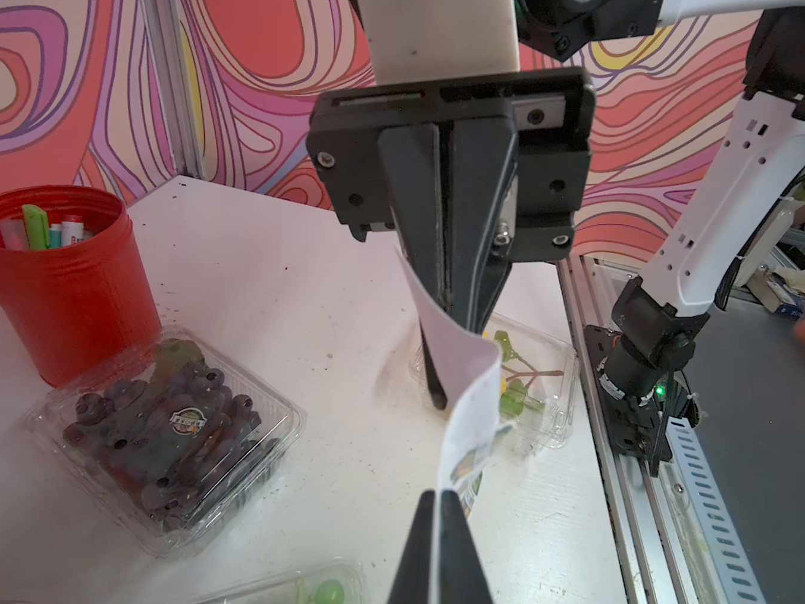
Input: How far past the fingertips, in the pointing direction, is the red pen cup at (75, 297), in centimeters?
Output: 23.7 cm
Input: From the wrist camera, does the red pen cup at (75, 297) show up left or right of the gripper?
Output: left
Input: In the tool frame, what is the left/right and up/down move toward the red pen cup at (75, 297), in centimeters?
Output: left by 30.7 cm / down by 7.1 cm
